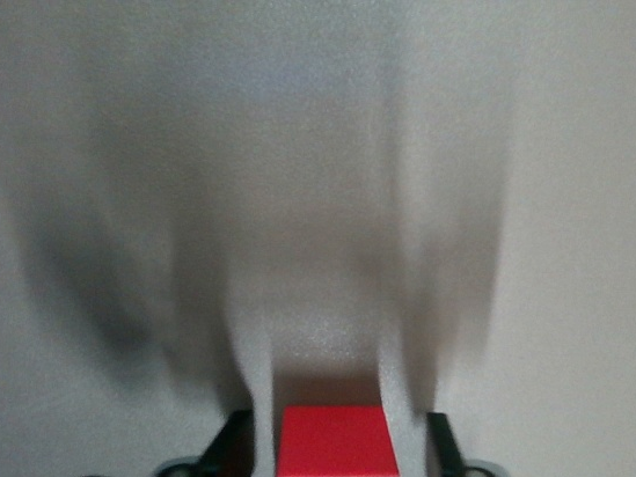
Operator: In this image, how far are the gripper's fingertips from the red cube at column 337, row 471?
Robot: It measures 1.7 inches.
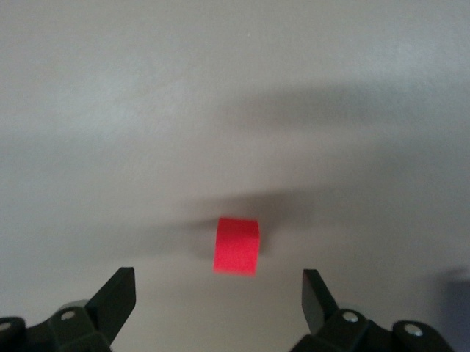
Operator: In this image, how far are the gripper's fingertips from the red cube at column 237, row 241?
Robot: It measures 2.1 inches.
